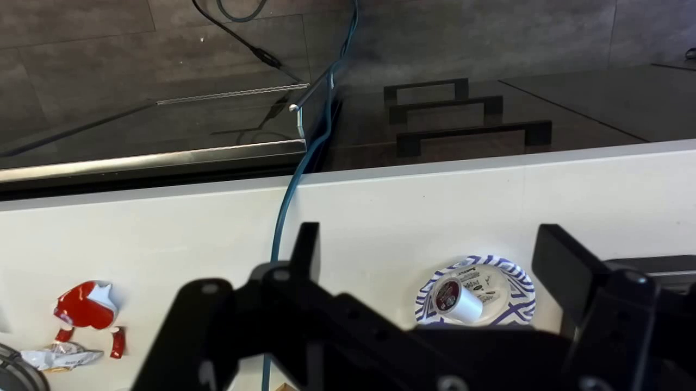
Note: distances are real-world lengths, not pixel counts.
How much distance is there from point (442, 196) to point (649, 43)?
1.431 m

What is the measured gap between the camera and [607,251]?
0.495 metres

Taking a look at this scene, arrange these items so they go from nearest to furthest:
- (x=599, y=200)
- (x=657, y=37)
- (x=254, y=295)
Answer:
1. (x=254, y=295)
2. (x=599, y=200)
3. (x=657, y=37)

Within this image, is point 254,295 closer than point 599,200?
Yes

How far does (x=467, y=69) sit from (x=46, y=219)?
4.414 feet

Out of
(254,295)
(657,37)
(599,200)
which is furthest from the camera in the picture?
(657,37)

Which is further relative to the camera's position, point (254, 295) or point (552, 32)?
point (552, 32)

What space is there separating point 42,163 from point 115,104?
1.167 m

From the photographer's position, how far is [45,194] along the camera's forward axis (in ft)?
1.747

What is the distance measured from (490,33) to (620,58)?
0.477 meters

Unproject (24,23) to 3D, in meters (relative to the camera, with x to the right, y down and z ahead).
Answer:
(-1.194, -0.634, 1.461)

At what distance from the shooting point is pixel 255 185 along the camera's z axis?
1.592ft

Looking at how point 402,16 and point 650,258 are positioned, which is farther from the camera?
point 402,16

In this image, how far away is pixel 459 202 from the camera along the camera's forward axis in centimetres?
47.6

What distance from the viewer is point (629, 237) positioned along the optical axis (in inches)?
19.11

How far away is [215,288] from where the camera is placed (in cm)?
10.7

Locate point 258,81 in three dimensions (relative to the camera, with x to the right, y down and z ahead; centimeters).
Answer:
(-34.4, -43.3, 149.3)

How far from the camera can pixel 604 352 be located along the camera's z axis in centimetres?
7.8

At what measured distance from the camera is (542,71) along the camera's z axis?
4.762ft

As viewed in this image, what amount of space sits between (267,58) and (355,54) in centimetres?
32.4

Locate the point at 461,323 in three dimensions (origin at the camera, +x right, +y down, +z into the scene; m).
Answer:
(0.143, 0.164, 0.515)

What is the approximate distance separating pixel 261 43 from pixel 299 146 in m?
1.094

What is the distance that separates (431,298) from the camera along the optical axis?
0.504 metres
